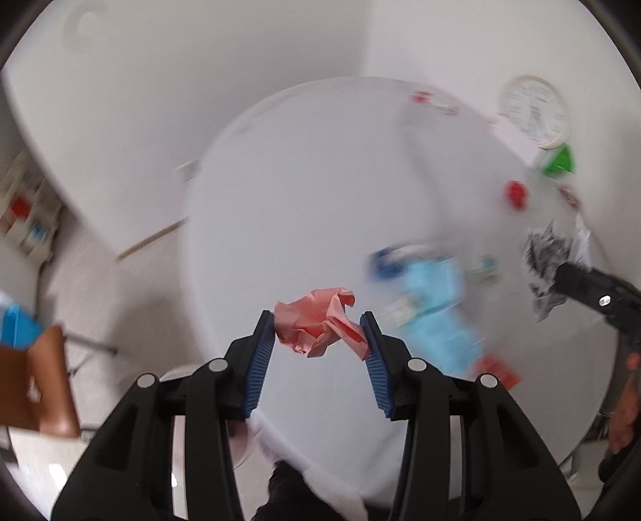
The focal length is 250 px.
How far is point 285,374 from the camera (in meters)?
0.259

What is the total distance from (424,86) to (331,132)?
0.661m

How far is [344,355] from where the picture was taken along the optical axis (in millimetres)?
272

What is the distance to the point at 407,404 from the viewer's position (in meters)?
0.063

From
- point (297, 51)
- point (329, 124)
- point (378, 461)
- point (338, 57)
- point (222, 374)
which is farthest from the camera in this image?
point (338, 57)

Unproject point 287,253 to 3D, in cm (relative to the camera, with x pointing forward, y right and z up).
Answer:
(33.8, -4.1, 1.0)

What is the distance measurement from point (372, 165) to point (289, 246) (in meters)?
0.242

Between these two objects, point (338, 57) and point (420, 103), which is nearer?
point (420, 103)

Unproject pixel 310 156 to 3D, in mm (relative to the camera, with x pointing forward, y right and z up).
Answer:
(449, -15, 203)

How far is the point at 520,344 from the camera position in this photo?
0.273m

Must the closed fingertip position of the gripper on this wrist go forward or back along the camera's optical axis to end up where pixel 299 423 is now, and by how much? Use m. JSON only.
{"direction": "forward", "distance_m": 0.100}

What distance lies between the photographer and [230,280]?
0.315 m

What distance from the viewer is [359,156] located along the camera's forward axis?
0.456 metres

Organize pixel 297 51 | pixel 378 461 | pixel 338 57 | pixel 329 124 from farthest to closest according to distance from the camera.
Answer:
pixel 338 57
pixel 297 51
pixel 329 124
pixel 378 461

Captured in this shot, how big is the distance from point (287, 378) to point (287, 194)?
0.280m

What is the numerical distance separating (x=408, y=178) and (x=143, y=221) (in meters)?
1.345

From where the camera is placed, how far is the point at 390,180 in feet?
1.393

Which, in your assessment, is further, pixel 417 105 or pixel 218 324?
pixel 417 105

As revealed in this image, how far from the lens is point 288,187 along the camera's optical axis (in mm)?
402

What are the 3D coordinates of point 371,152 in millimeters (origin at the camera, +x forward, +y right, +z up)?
(467, 112, 226)

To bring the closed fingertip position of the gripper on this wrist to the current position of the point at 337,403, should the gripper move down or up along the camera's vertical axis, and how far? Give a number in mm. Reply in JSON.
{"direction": "down", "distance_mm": 124}

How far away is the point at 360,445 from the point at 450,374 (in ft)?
0.465

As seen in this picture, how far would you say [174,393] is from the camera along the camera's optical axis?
0.213 ft

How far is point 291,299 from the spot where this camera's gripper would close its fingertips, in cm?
17.8

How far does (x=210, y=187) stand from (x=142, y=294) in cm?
105.6

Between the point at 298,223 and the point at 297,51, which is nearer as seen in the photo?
the point at 298,223

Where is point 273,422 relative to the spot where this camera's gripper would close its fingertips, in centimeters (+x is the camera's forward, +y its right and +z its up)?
(10.0, -4.9, -14.5)
